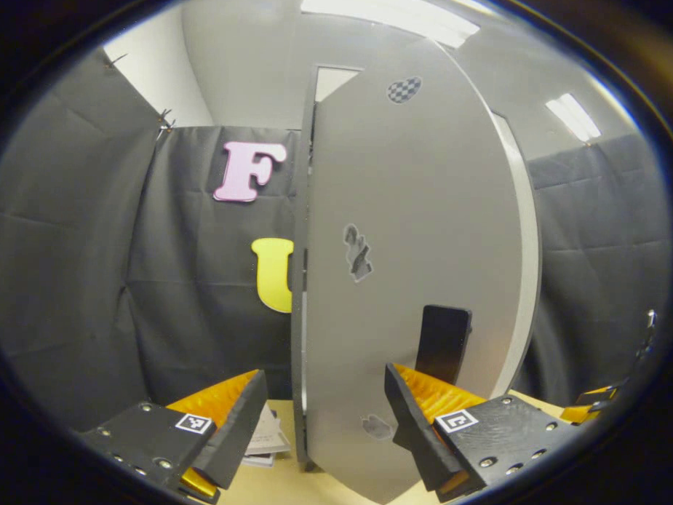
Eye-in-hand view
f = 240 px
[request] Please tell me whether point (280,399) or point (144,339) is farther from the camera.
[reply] Point (280,399).
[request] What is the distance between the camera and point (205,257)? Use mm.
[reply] Approximately 792 mm.
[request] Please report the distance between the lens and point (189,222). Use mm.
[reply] Approximately 789 mm.
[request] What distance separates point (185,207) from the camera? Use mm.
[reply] Approximately 789 mm.
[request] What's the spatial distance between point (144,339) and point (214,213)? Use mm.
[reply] Approximately 664 mm.
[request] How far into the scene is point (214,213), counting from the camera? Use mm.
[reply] Approximately 836 mm.
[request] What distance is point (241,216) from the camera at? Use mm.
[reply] Approximately 876 mm.
